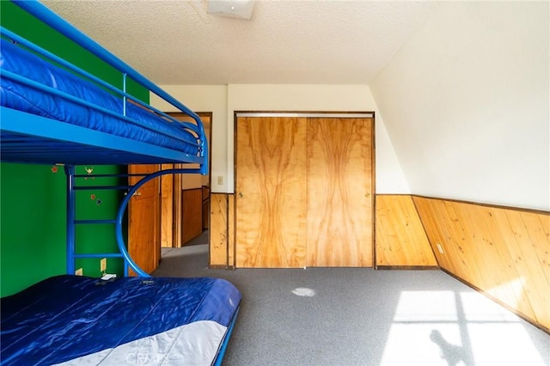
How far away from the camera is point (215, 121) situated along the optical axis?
10.3 feet

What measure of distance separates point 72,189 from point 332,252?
284cm

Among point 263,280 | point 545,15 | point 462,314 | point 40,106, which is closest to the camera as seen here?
point 40,106

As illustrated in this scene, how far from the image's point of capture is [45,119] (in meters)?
0.68

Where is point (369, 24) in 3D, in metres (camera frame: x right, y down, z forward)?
(0.75, -1.26, 1.81)

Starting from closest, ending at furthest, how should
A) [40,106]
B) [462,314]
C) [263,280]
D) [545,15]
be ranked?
1. [40,106]
2. [545,15]
3. [462,314]
4. [263,280]

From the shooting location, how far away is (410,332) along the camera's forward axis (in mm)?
1776

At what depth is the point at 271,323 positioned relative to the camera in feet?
6.20

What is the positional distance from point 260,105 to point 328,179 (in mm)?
1367

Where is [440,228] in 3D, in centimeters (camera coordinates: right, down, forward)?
(193, 53, 266)

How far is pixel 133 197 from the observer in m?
2.59

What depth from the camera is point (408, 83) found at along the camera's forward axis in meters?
2.22

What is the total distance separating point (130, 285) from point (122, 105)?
136cm

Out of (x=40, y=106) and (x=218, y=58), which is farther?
(x=218, y=58)

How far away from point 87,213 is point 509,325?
3.79 meters

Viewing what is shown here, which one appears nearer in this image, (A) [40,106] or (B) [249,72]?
(A) [40,106]

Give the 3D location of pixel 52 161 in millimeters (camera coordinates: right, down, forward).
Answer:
(-1518, -144, 1555)

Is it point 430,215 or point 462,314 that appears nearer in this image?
point 462,314

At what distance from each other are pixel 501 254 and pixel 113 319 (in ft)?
9.87

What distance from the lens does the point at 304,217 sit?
310 cm

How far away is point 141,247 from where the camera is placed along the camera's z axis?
2.74 m

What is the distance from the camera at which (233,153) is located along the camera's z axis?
3094 mm

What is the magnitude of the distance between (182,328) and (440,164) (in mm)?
2604
